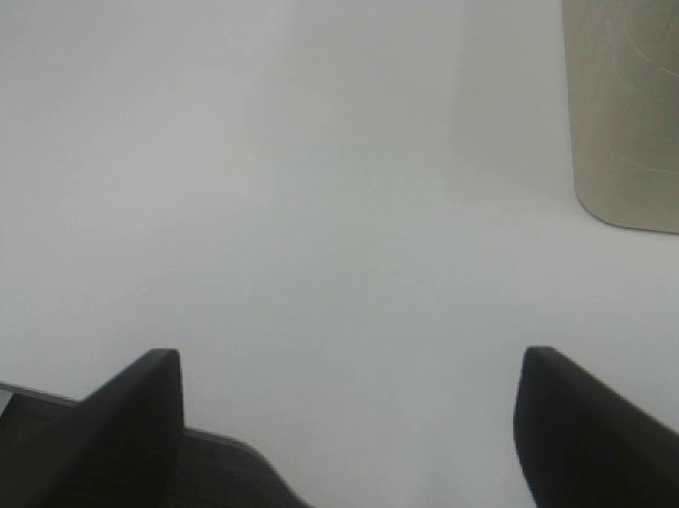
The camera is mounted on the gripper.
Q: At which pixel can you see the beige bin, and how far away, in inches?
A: [647, 100], 13 inches
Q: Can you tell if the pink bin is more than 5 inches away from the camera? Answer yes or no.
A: I can't find the pink bin in this picture.
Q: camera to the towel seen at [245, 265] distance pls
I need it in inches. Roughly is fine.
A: I'd need a view that shows the towel, and this one doesn't.
